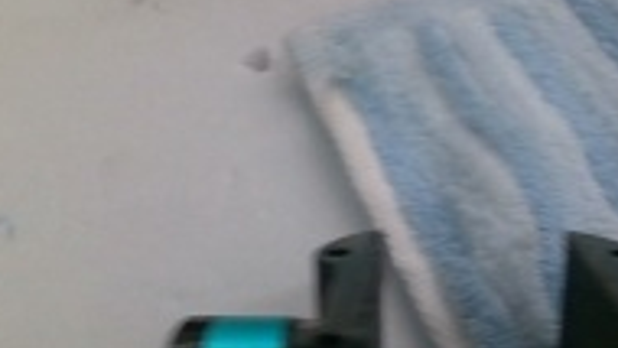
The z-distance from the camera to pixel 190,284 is 12.3 centimetres.
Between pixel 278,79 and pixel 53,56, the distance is 4.9 centimetres.
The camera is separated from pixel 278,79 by 15.3 centimetres.
